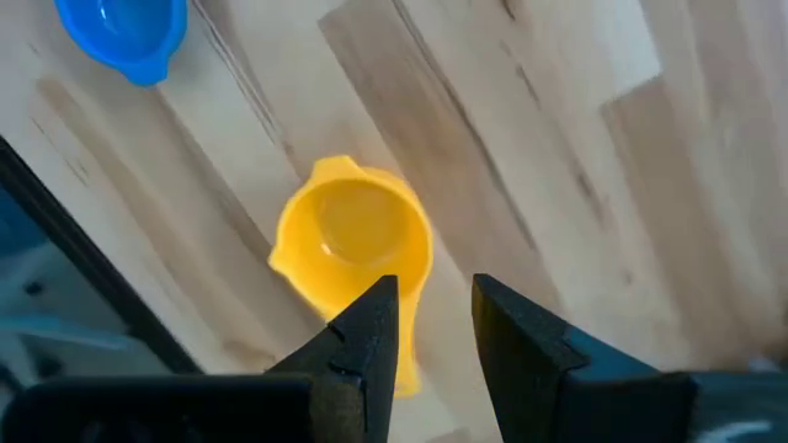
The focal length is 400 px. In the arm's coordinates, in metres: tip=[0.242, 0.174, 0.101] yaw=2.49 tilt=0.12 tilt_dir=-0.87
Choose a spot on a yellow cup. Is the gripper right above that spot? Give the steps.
Yellow cup: pixel (353, 235)
Spot straight below the gripper: (447, 190)
Error right in the image ~ -0.051 m
Error up in the image ~ -0.026 m
Image right, in the arm's axes = (cos(yaw), sin(yaw)) = (cos(2.49), sin(2.49)) = (-0.795, 0.606)
Image up, in the arm's axes = (-sin(yaw), cos(yaw)) = (-0.606, -0.795)
Move = error right * image right + error up * image up = -0.051 * (-0.795, 0.606) + (-0.026) * (-0.606, -0.795) = (0.056, -0.010) m
New position = tip + move = (0.242, 0.174) + (0.056, -0.010) = (0.298, 0.164) m
Distance to move = sqrt(0.056**2 + (-0.010)**2) = 0.057 m
Lined up (within 0.02 m)? 0.057 >= 0.02, so no
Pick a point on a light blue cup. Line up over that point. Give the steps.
Light blue cup: pixel (127, 31)
Spot straight below the gripper: (447, 190)
Error right in the image ~ -0.145 m
Error up in the image ~ 0.076 m
Image right, in the arm's axes = (cos(yaw), sin(yaw)) = (cos(2.49), sin(2.49)) = (-0.795, 0.606)
Image up, in the arm's axes = (-sin(yaw), cos(yaw)) = (-0.606, -0.795)
Move = error right * image right + error up * image up = -0.145 * (-0.795, 0.606) + 0.076 * (-0.606, -0.795) = (0.069, -0.148) m
New position = tip + move = (0.242, 0.174) + (0.069, -0.148) = (0.311, 0.026) m
Distance to move = sqrt(0.069**2 + (-0.148)**2) = 0.163 m
Lined up to begin with (within 0.02 m)? 0.163 >= 0.02, so no
